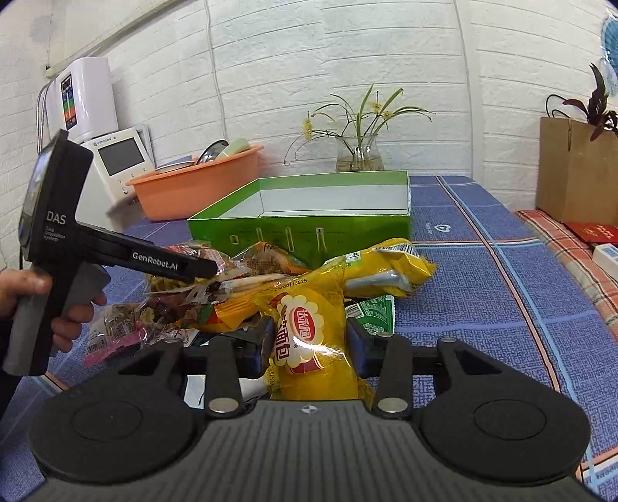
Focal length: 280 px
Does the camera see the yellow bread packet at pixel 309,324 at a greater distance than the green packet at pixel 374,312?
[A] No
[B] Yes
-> [A]
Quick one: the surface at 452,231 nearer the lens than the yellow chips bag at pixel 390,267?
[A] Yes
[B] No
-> [B]
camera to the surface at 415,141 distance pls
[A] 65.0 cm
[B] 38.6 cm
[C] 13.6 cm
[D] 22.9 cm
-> [A]
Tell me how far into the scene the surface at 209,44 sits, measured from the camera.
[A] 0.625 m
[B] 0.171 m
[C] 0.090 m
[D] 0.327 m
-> [A]
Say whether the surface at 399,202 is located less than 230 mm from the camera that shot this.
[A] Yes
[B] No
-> [B]
